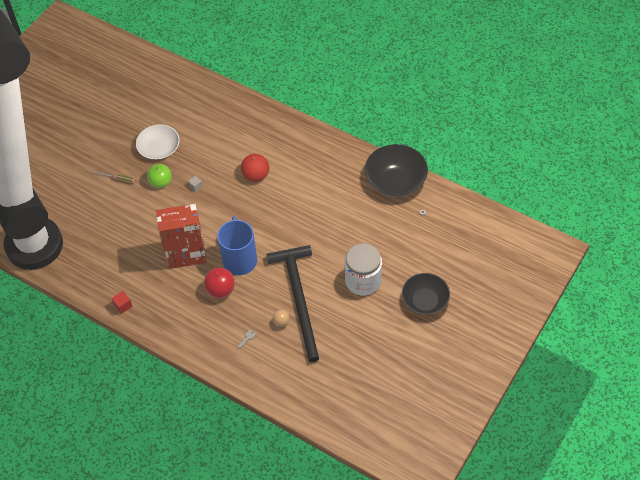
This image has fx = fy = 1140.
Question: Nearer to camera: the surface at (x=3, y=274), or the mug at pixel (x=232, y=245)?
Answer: the mug at pixel (x=232, y=245)

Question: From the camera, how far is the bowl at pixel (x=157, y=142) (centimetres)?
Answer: 300 centimetres

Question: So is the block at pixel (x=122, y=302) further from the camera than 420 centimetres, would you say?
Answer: no

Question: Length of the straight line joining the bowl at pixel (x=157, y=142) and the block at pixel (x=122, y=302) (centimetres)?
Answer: 51 centimetres

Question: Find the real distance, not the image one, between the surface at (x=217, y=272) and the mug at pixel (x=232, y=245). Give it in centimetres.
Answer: 13 centimetres

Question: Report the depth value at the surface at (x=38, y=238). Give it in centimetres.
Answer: 276 centimetres

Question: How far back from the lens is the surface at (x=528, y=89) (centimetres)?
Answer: 400 centimetres

